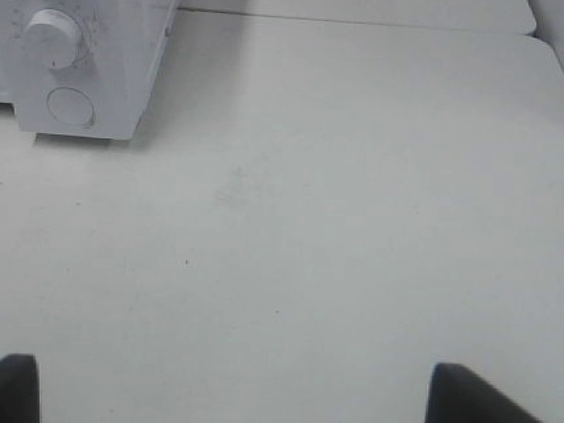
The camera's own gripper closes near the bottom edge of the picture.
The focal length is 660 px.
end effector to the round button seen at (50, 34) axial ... 36.8 centimeters.
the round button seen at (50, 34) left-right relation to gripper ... Left.
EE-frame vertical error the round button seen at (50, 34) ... 3.8 centimeters up.
